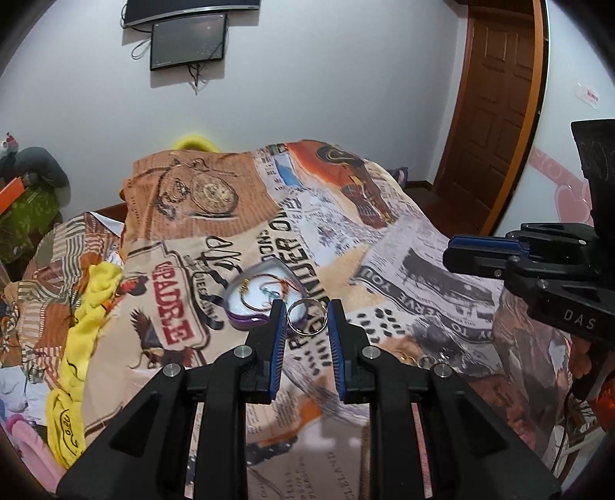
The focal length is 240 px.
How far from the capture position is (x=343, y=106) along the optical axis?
135.8cm

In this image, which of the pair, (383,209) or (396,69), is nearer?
(383,209)

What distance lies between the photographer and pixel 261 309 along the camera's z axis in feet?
0.878

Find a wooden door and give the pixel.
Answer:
[495, 115]

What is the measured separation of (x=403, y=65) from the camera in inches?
48.94

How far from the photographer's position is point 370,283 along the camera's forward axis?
28.7 centimetres

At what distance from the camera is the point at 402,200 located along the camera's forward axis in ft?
2.009

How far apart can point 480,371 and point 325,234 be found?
314mm

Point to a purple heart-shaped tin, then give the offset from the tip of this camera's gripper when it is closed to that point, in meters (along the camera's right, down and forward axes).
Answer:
[258,297], offset (-0.061, 0.026, 0.149)

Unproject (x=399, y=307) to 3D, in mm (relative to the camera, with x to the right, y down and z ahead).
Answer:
(112, 73, 267)

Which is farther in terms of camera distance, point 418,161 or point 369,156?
point 418,161

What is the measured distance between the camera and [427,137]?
5.820 ft

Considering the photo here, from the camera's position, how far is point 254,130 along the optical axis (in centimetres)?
126.8

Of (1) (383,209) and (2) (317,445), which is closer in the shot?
(2) (317,445)

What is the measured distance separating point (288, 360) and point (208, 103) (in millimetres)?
1337

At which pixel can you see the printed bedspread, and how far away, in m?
(403, 246), 0.376 m

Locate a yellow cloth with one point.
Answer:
(83, 346)

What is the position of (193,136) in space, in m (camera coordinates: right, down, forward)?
(-0.657, -0.634, 1.125)

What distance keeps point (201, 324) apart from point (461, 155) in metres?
2.205

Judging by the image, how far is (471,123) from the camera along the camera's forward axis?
1.425m

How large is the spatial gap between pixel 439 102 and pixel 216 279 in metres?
2.225

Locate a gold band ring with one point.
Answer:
(308, 322)
